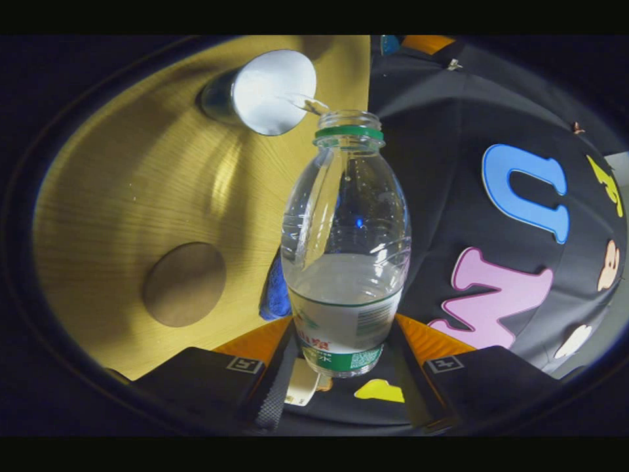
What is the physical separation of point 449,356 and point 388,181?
0.306 feet

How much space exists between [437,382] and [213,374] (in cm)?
8.7

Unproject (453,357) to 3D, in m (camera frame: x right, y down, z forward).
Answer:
(0.060, 0.059, 0.064)

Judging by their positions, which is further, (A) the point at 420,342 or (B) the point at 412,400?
(A) the point at 420,342

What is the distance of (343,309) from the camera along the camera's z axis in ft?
0.30

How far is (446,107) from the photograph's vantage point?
517mm

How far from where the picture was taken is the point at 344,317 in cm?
9.3

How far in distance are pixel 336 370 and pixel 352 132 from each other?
0.15 m

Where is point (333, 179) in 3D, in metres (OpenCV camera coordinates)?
(0.008, -0.028, 0.089)

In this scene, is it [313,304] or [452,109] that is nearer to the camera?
[313,304]

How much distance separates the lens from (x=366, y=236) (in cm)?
8.5

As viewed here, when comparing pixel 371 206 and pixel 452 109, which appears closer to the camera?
pixel 371 206

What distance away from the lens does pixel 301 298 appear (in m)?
0.10

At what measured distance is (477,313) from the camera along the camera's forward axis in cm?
42.8

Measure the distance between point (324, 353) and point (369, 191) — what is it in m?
0.10

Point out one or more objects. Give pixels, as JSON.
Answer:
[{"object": "water bottle", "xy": [345, 255]}, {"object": "teacup", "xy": [263, 92]}]

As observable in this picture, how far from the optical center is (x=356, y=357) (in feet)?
0.35

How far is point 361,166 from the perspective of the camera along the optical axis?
88 millimetres
